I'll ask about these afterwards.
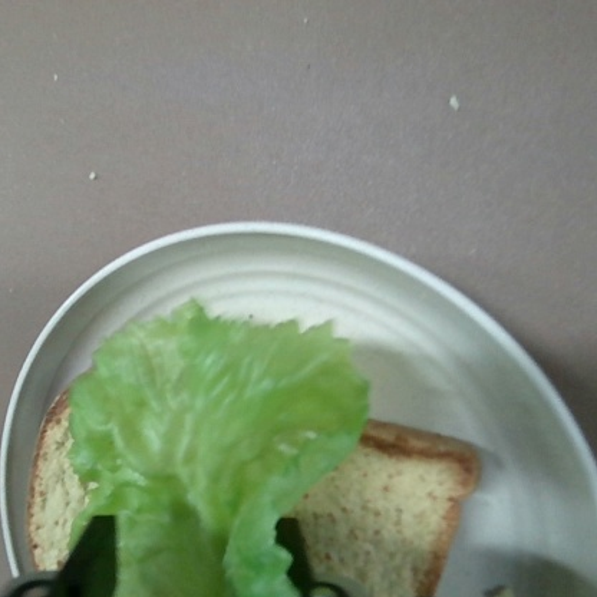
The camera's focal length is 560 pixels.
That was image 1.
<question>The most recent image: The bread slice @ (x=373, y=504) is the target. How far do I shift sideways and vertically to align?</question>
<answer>51 mm right, then 15 mm up</answer>
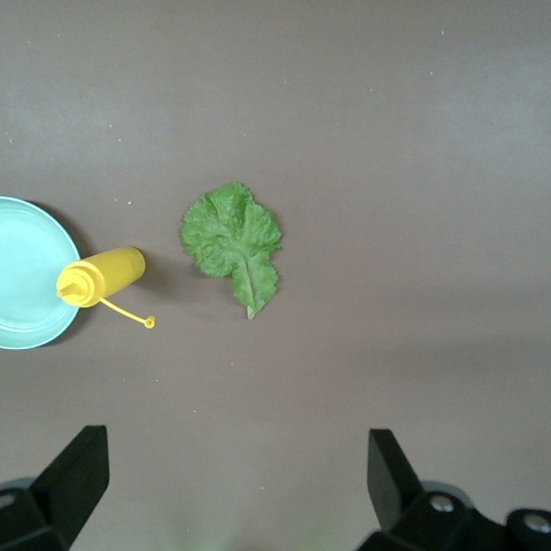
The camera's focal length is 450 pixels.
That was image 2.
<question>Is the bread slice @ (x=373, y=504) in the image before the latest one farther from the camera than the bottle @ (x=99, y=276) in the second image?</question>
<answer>no</answer>
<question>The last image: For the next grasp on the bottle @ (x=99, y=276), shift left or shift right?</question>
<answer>left</answer>
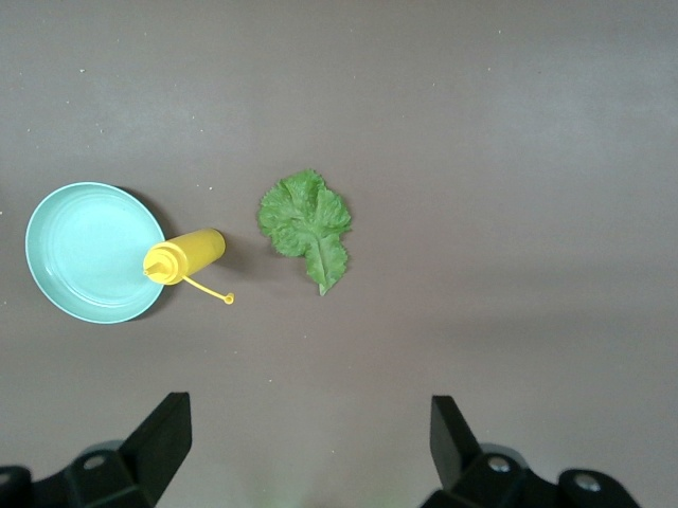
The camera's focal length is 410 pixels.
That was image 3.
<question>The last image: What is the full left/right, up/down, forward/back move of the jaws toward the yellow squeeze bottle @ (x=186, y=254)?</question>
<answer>155 mm left, then 28 mm up, then 290 mm forward</answer>
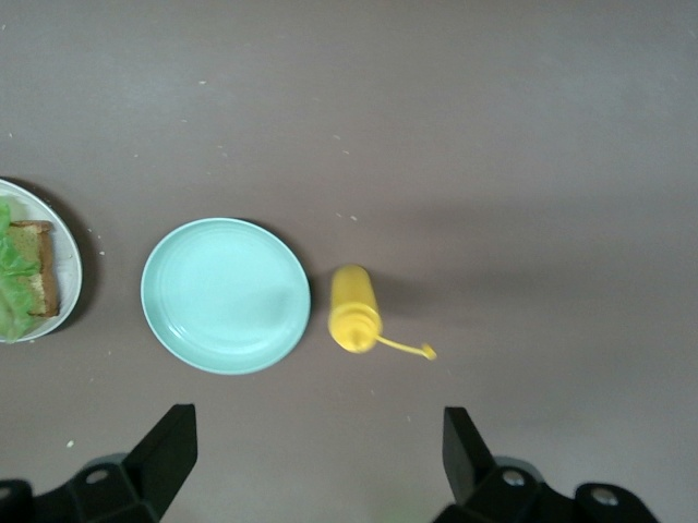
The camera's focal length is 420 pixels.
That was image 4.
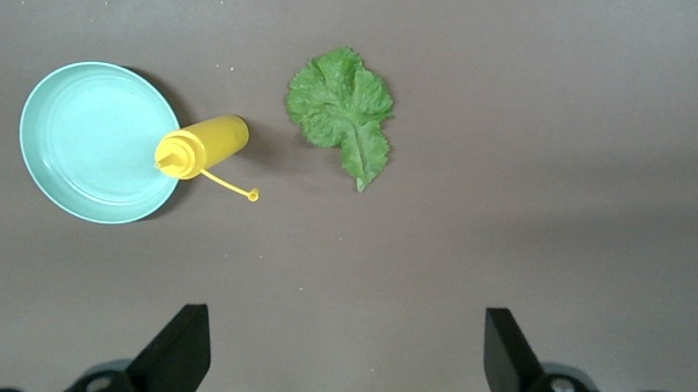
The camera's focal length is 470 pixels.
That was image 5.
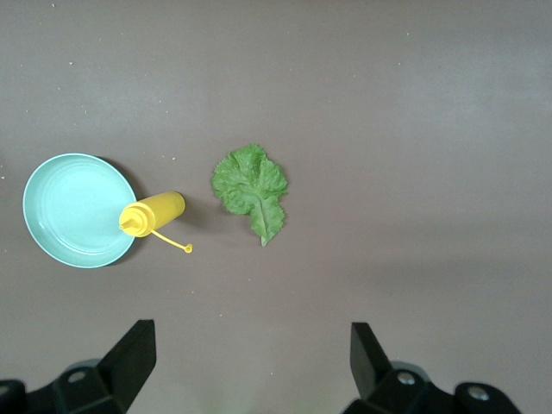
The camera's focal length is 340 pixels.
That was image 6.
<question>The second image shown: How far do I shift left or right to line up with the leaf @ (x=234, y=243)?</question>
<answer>31 mm left</answer>
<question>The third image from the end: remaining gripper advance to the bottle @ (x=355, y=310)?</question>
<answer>224 mm</answer>
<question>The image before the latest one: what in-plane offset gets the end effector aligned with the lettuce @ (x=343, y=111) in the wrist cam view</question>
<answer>31 mm left, then 55 mm up</answer>
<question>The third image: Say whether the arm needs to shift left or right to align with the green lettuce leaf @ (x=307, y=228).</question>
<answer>left</answer>
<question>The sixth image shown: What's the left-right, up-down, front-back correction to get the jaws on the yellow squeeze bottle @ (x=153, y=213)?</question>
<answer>152 mm left, then 20 mm up, then 286 mm forward</answer>
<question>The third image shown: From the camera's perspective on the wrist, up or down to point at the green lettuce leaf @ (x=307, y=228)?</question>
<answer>up</answer>
